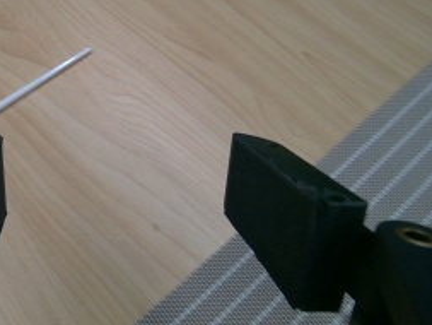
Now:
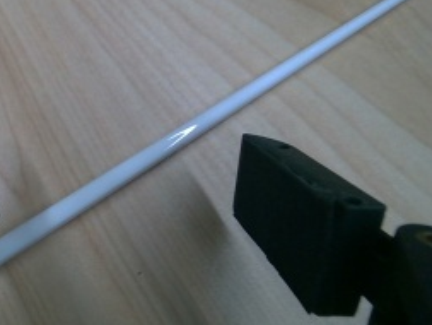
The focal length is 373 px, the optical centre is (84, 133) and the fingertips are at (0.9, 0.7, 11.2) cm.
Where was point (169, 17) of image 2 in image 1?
out of view
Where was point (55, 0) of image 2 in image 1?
out of view
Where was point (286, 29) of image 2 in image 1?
[23, 75]
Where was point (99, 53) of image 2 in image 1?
out of view
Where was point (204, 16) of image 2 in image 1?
out of view
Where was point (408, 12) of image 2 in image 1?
[87, 62]
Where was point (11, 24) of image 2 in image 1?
out of view
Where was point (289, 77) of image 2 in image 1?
[20, 98]
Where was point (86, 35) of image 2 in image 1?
out of view
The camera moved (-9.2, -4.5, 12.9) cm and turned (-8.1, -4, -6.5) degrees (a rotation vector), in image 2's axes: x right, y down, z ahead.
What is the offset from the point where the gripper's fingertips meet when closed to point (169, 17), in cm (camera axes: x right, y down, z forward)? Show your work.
Match in image 1: out of view, so can't triangulate
Depth: about 13.7 cm
Right of the camera = (x - centre x) * depth / focal length = (169 - 84) * 13.7 / 373 = 3.1 cm
Down from the camera = (y - centre y) * depth / focal length = (17 - 133) * 13.7 / 373 = -4.3 cm
Offset = (right, down, depth) - fingertips = (3.1, -4.3, 13.7) - (0.9, 0.7, 11.2) = (2.2, -5.0, 2.5) cm
Would the fingertips close on that exact spot? no
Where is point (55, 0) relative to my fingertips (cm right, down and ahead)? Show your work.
Match in image 1: out of view, so can't triangulate
Depth: about 13.9 cm
Right of the camera = (x - centre x) * depth / focal length = (55 - 84) * 13.9 / 373 = -1.1 cm
Down from the camera = (y - centre y) * depth / focal length = (0 - 133) * 13.9 / 373 = -5.0 cm
Offset = (right, down, depth) - fingertips = (-1.1, -5.0, 13.9) - (0.9, 0.7, 11.2) = (-2.0, -5.7, 2.7) cm
Would the fingertips close on that exact spot? no
